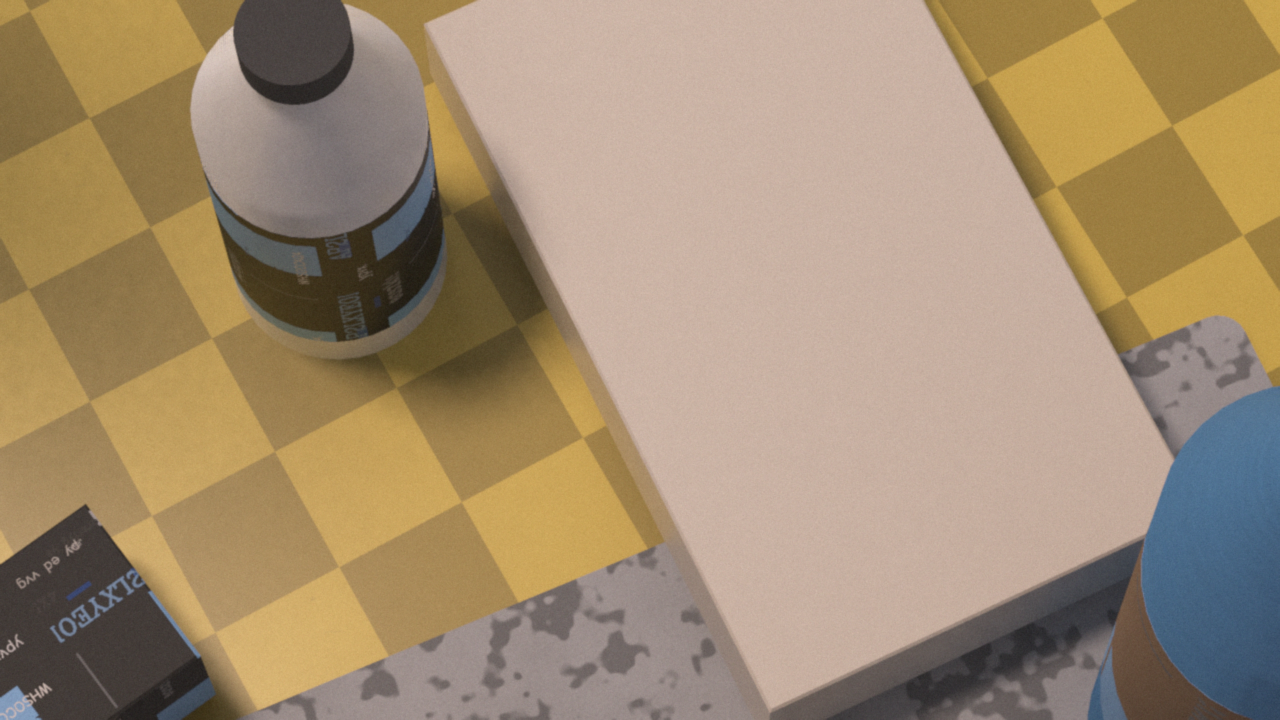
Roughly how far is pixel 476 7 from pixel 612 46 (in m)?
0.04

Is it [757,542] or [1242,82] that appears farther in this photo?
[1242,82]

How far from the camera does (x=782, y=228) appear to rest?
1205 millimetres

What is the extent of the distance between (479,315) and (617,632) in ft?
0.34

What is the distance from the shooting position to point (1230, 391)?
4.028ft

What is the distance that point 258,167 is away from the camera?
1.12 m

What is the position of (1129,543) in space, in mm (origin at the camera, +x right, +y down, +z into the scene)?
(134, 50, 1174)

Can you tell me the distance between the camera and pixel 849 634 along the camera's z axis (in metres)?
1.17

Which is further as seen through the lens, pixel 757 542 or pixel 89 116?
pixel 89 116

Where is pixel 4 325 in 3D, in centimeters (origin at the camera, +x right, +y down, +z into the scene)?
(-18.4, -1.0, 124.0)

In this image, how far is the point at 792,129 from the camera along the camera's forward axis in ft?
3.99

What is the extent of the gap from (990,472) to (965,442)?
0.01 m

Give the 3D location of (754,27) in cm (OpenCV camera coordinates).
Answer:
(3.3, -9.5, 122.5)

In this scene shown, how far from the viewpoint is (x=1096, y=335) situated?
119.3 centimetres

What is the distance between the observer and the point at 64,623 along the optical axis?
3.822ft

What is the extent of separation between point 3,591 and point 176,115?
16.8cm

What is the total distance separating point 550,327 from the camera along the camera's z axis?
1238 mm

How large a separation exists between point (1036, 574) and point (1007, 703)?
0.05 metres

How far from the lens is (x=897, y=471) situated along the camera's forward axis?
1.18 m

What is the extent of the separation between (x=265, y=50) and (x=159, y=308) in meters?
0.17
